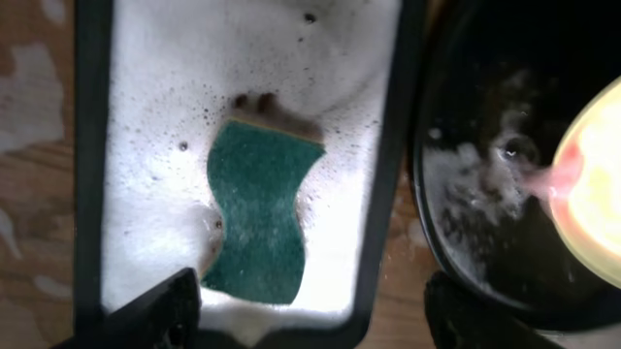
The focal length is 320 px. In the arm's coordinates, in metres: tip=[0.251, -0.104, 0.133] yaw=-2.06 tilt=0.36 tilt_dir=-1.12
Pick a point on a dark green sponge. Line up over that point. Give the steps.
Dark green sponge: pixel (262, 159)
Going straight down, the gripper lands at: (273, 198)
Offset right in the image ≈ -0.007 m
Offset up in the image ≈ 0.026 m
Image right, in the arm's axes = (cos(yaw), sin(yaw)) = (cos(-2.06), sin(-2.06)) = (-0.470, -0.883)
Image up, in the arm's axes = (-sin(yaw), cos(yaw)) = (0.883, -0.470)
Move = offset right × image right + offset up × image up = -0.007 × (-0.470, -0.883) + 0.026 × (0.883, -0.470) = (0.026, -0.006) m
Goal = tip + move = (0.251, -0.104) + (0.026, -0.006) = (0.277, -0.110) m
Distance to move = √(0.026² + (-0.006)²) = 0.027 m
Lined up to begin with (within 0.02 m)? 0.027 ≥ 0.02, so no
